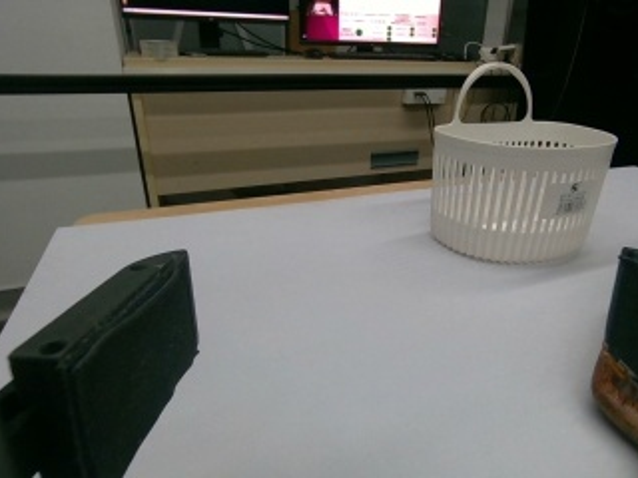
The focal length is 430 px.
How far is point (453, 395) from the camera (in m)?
0.225
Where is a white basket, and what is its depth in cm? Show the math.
Position in the image: (519, 172)
Opposite edges: (435, 142), (598, 195)
Span in the image = √((598 - 435)² + (195 - 142)²) = 171 px
Physical span ≈ 14.2 cm
Depth = focal length · physical span / span in the image = 430 · 14.2 / 171 = 35.7 cm
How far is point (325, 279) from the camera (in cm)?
33.6
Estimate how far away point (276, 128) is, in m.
1.482
